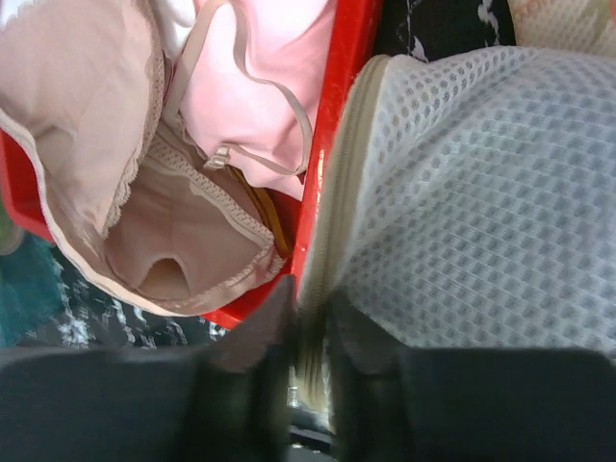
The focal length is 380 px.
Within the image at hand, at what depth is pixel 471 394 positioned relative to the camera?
1.25 inches

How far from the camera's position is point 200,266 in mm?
246

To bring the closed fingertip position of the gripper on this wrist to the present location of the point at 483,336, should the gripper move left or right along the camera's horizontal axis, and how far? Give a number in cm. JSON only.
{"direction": "right", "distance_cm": 5.3}

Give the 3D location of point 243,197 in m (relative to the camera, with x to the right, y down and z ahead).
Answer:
(-0.048, -0.026, 0.267)

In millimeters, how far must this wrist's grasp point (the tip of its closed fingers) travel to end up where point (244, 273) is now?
98

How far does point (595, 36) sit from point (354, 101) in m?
0.13

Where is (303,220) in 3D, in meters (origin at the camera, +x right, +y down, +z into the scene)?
(-0.004, -0.007, 0.195)

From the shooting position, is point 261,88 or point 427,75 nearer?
point 427,75

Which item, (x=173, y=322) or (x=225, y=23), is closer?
(x=225, y=23)

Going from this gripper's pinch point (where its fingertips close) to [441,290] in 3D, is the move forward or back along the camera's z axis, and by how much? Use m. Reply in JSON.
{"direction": "back", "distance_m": 0.032}

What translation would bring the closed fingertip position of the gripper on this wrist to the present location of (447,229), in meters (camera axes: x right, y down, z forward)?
(0.045, -0.021, -0.029)

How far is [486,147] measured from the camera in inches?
4.70

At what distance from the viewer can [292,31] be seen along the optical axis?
0.18 metres

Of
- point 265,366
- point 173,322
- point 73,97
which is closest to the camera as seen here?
point 265,366

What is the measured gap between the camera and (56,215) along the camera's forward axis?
19.9 cm

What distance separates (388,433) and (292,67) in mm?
174

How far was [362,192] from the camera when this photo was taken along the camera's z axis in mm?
116

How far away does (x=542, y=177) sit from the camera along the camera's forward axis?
4.46 inches

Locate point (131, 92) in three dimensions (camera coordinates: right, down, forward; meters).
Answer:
(-0.099, -0.078, 0.205)

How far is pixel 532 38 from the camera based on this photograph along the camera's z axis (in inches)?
6.98

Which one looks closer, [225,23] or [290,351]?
[290,351]

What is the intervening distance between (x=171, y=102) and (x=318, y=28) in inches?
4.07

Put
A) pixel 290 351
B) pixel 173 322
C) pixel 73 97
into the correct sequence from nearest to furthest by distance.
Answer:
1. pixel 290 351
2. pixel 73 97
3. pixel 173 322

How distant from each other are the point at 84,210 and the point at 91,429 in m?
0.20

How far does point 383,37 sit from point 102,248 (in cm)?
20.4

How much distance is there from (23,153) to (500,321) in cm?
36.7

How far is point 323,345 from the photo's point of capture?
0.12 metres
